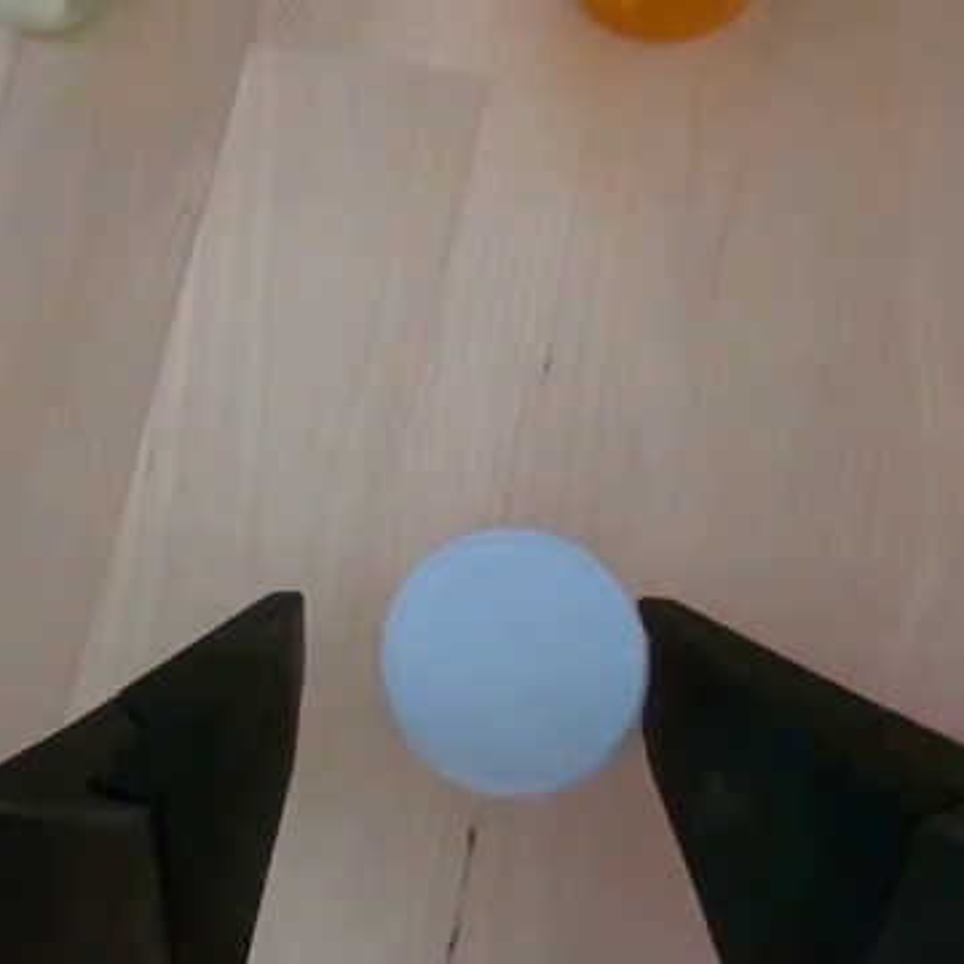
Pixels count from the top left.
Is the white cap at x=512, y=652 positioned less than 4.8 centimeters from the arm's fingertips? yes
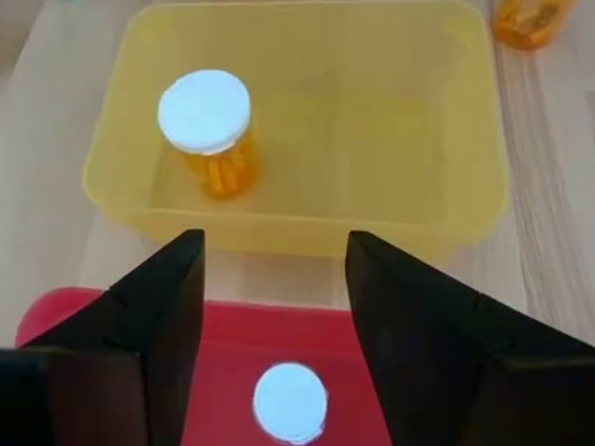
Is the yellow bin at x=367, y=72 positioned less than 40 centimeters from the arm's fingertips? yes
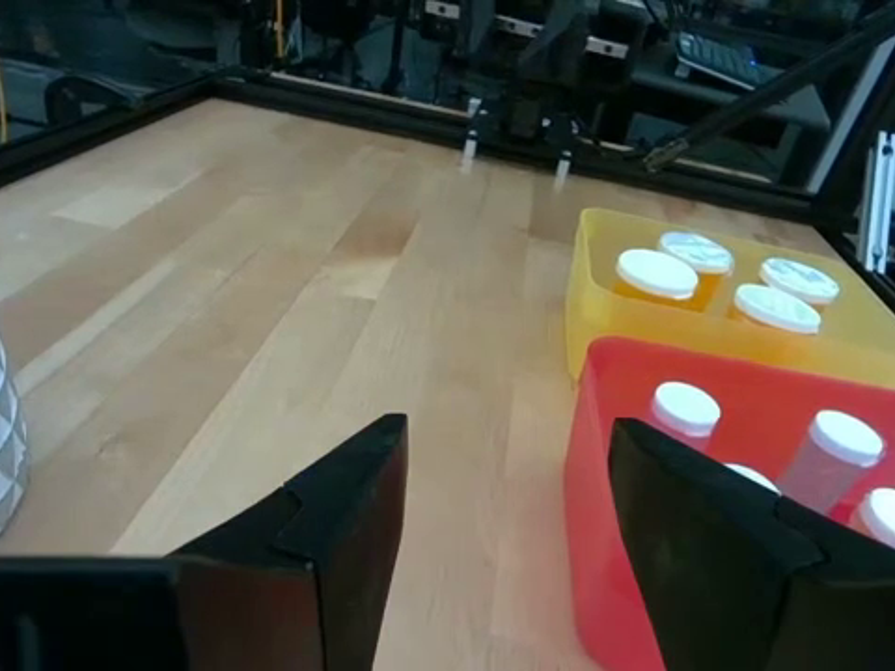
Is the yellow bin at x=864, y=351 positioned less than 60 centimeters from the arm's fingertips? yes
